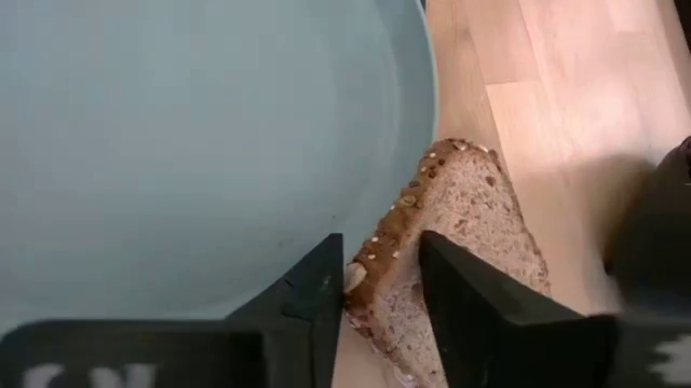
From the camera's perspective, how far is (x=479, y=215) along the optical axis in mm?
116

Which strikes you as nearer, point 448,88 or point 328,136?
point 328,136

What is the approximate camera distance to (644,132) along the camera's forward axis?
0.753ft

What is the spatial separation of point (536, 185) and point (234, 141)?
0.151m

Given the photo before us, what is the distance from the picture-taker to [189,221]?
0.353 ft

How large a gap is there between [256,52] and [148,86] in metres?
0.039

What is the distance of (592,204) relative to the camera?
196 mm

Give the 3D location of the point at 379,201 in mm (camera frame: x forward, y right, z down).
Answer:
(130, 13, 3)

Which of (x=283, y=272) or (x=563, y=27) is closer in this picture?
(x=283, y=272)

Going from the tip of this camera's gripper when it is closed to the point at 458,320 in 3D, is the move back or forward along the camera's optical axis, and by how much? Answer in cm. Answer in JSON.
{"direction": "back", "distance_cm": 3.3}

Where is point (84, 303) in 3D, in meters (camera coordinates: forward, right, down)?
(0.091, -0.068, 0.029)

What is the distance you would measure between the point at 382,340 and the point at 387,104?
91mm

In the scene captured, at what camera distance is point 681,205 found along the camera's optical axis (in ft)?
0.593

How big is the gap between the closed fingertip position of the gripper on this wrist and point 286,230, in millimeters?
32

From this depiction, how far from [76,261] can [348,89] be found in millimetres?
105

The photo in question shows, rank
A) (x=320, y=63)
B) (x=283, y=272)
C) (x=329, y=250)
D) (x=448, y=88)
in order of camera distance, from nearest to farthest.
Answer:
1. (x=329, y=250)
2. (x=283, y=272)
3. (x=320, y=63)
4. (x=448, y=88)

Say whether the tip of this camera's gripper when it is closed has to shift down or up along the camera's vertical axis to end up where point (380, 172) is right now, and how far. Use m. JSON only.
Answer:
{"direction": "up", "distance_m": 0.026}

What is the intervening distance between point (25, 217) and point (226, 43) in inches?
3.15

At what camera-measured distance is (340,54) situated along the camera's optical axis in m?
0.140

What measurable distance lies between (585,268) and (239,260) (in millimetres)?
180

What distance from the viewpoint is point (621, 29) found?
239 mm

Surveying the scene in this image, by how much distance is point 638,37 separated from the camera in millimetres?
247

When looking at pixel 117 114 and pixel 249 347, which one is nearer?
pixel 249 347

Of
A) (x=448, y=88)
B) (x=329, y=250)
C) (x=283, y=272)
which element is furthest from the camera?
(x=448, y=88)

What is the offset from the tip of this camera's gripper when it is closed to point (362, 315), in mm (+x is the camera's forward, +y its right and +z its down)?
(-16, -6, 14)

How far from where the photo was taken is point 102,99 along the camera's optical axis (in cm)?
10.6

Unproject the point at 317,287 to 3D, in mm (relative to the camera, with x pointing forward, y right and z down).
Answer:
(69, -5, 19)
